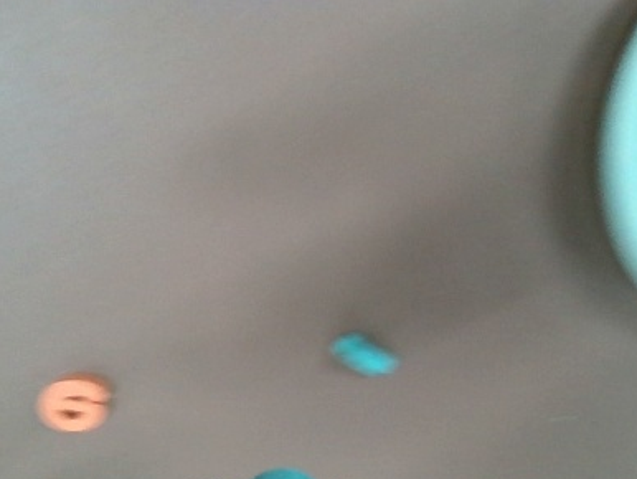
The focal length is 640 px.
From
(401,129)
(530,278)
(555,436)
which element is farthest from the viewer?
(555,436)

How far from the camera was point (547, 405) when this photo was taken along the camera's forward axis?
1.069 feet

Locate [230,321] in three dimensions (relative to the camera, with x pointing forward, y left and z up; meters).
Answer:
(0.290, 0.040, -0.038)

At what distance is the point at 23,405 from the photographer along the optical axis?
283 millimetres

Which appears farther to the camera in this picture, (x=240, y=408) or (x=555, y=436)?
(x=555, y=436)

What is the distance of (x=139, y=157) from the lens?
0.269m

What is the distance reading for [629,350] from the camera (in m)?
0.326

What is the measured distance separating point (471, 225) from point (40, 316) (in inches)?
7.77

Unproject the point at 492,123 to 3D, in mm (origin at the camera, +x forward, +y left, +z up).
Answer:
(288, -77, 51)

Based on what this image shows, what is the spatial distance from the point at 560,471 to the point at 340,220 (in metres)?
0.188

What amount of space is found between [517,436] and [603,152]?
0.149m

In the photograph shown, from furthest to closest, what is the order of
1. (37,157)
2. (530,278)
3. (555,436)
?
(555,436), (530,278), (37,157)

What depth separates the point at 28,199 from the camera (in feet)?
0.871

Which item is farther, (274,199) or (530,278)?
(530,278)

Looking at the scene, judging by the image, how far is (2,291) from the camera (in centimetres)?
27.1

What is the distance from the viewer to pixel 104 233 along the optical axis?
0.896ft

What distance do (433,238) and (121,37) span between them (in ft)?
0.517

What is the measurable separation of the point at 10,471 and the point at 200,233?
0.474ft

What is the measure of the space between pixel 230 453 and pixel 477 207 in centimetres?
16.7

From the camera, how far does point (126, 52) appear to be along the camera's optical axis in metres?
0.259

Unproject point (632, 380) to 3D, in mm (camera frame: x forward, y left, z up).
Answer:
(330, -166, -74)

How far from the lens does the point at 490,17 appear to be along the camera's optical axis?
10.95 inches

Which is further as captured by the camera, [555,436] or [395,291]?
[555,436]
